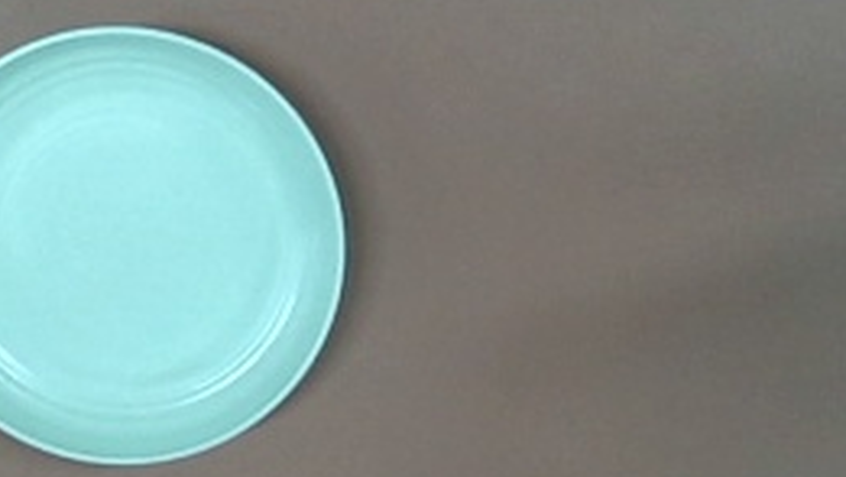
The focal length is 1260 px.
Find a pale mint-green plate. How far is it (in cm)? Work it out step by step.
Position in the image: (121, 238)
Edge pixels: (119, 27), (119, 462)
Size in the image = 462 - 27 = 435 px
Real size: about 19.8 cm
Depth = focal length * real size / size in the image = 1260 * 19.8 / 435 = 57.4 cm
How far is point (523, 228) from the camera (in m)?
0.58
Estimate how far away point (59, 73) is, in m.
0.55
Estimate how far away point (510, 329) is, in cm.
59.4
